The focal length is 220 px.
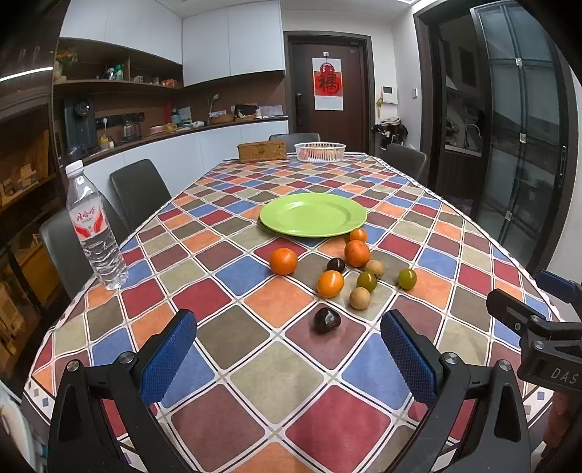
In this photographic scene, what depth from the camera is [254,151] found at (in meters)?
1.075

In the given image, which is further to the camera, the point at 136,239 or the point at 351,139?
the point at 351,139

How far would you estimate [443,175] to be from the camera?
174.7cm

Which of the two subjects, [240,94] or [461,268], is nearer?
[461,268]

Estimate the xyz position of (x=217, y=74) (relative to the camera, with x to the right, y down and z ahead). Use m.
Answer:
(-0.676, -1.644, 1.575)

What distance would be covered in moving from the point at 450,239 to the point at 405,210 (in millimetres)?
146

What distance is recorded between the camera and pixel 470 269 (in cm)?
29.1

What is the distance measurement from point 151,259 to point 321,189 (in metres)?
0.488

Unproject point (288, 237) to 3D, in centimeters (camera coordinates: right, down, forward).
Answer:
(0.1, -1.8, 40.7)

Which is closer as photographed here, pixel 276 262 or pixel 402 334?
pixel 402 334

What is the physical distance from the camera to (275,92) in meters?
1.935

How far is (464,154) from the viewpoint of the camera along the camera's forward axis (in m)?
1.649

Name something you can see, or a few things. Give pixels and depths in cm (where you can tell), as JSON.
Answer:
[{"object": "green plate", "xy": [312, 214], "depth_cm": 47.6}, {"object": "dark plum", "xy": [335, 264], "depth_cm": 30.1}, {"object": "woven box", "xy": [261, 151], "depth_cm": 107.7}, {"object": "larger orange", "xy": [357, 253], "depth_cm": 30.7}, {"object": "counter", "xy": [232, 329], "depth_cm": 23.9}, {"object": "water bottle", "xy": [95, 226]}]

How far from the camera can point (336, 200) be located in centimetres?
51.2

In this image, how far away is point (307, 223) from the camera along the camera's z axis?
444 millimetres

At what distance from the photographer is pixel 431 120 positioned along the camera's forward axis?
4.897ft

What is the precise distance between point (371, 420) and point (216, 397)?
14.1 cm

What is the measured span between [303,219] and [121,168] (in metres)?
1.064
